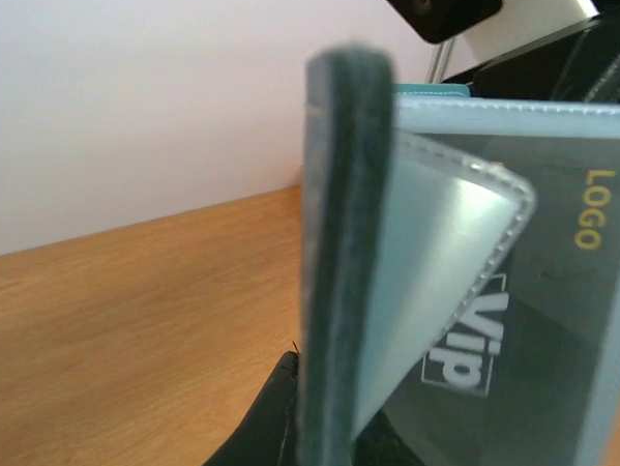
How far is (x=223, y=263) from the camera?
59.7cm

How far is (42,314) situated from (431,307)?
530 millimetres

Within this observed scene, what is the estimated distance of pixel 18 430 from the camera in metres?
0.371

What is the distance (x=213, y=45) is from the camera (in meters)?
0.568

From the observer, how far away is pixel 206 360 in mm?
460

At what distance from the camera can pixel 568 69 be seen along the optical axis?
0.131 meters

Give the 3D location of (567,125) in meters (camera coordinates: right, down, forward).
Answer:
(0.051, -0.021, 0.079)

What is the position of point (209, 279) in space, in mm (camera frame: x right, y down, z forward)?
(-140, 64, 567)

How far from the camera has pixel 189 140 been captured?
626 millimetres

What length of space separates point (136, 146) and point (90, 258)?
6.69 inches

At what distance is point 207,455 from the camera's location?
14.84 inches

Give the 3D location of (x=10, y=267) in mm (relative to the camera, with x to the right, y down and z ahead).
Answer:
(-392, 45, 529)

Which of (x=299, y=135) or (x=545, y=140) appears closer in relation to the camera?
(x=545, y=140)

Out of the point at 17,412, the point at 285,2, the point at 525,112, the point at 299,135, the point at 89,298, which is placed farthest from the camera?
the point at 299,135

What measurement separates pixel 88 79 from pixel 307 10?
1.113 ft

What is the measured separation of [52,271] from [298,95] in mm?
465

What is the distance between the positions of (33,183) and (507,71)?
57.2 centimetres

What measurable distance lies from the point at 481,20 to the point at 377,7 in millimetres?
623

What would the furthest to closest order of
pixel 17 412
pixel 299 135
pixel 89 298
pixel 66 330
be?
pixel 299 135
pixel 89 298
pixel 66 330
pixel 17 412

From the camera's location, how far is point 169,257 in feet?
1.938

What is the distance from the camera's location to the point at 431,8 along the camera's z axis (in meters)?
0.172

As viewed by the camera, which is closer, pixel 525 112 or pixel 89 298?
pixel 525 112

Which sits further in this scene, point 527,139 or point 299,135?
point 299,135
